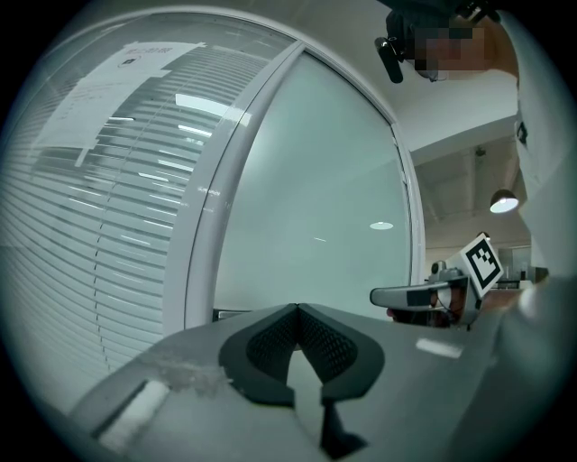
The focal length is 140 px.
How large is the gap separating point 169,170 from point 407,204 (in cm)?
101.8

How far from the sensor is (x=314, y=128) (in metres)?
0.34

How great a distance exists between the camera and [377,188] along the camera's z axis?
1.575ft

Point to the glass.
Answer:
(316, 180)

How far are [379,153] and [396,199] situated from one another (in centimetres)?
24.4

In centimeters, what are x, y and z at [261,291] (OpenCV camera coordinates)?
(-5.5, 10.9, 23.9)

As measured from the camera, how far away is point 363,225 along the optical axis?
1.326 feet

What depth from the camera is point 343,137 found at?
1.356 ft

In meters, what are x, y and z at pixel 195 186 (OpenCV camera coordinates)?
(-0.130, -0.063, 0.158)

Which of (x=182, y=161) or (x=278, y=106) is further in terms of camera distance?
(x=278, y=106)

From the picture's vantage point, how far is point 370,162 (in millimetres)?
481

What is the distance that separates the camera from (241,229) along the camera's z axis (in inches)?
9.11

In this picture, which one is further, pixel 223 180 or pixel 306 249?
pixel 306 249

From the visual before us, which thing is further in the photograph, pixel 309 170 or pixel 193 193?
pixel 309 170

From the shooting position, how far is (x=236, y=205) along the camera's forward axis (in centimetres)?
23.0

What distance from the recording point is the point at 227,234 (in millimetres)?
219

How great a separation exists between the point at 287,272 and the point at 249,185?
187 millimetres

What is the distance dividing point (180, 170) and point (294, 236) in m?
0.23
